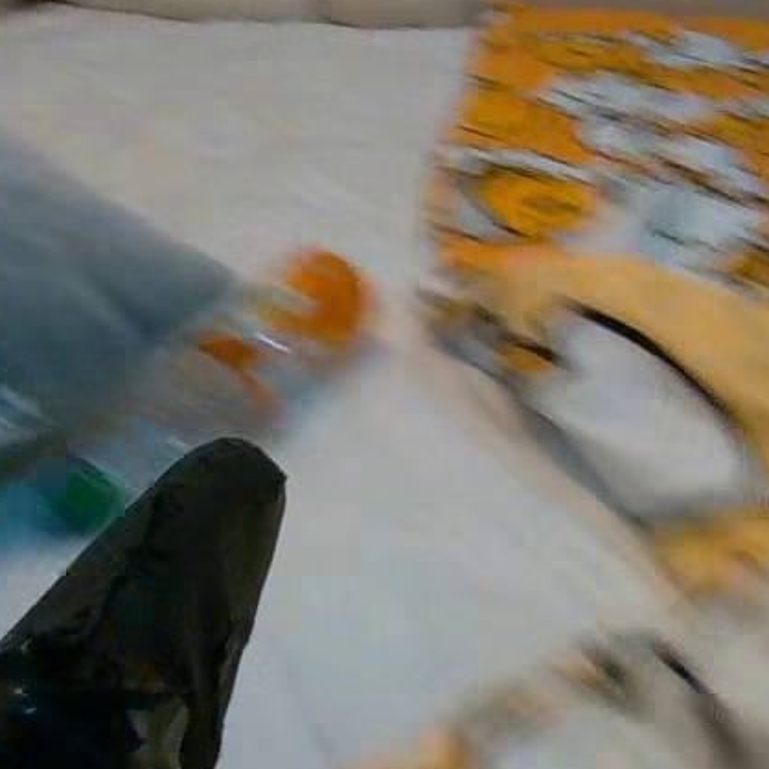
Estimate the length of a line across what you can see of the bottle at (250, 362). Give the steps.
Real span ~ 17.1 cm
Opposite edges: (57, 513), (359, 278)
Span in pixels = sqrt((359 - 57)**2 + (513 - 278)**2) = 383 px
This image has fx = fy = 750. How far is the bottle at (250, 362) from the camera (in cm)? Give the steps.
Distance = focal length * real span / span in pixels = 750 * 17.1 / 383 = 33.5 cm
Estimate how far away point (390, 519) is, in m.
0.32
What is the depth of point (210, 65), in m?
0.88
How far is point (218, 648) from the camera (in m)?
0.08
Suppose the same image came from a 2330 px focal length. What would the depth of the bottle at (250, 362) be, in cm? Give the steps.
Distance = focal length * real span / span in pixels = 2330 * 17.1 / 383 = 104.0 cm
